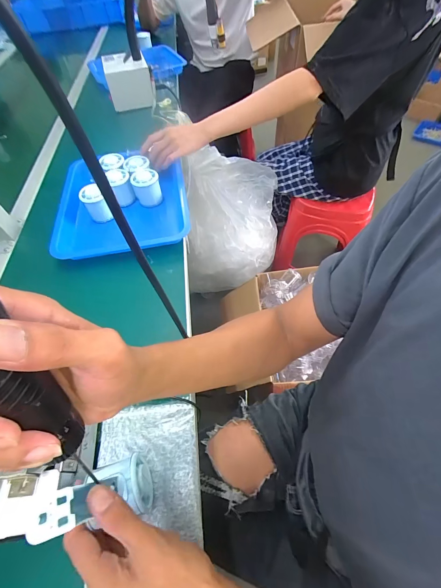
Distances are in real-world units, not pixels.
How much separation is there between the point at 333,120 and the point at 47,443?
1.00 m

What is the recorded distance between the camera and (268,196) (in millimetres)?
950

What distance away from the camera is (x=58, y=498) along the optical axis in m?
0.20

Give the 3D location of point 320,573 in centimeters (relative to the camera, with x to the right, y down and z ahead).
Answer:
(13.5, 37.7, 37.5)

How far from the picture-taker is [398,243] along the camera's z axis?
0.23 metres

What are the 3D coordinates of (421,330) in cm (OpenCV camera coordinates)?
(14.6, 2.6, 20.3)

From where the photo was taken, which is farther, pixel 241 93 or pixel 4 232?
pixel 241 93

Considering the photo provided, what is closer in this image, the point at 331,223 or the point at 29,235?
the point at 29,235

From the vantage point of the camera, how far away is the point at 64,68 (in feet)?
5.32

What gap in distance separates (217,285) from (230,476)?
80.0 centimetres

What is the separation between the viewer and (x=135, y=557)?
21.7 centimetres

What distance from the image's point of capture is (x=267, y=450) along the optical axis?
0.45 m

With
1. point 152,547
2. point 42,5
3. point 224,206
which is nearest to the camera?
point 152,547

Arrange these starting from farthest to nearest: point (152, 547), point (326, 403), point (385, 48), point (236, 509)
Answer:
point (385, 48) → point (236, 509) → point (326, 403) → point (152, 547)

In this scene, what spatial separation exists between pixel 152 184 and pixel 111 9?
1.57 metres

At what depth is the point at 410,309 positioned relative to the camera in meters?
0.21

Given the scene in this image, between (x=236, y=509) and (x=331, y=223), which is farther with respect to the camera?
(x=331, y=223)

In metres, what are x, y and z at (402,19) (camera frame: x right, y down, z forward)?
(0.349, -0.526, 0.531)

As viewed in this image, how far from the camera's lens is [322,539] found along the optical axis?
0.38 metres

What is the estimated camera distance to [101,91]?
99.8cm

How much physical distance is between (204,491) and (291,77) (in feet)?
2.45

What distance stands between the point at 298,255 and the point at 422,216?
1.29m

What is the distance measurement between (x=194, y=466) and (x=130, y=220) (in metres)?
0.52
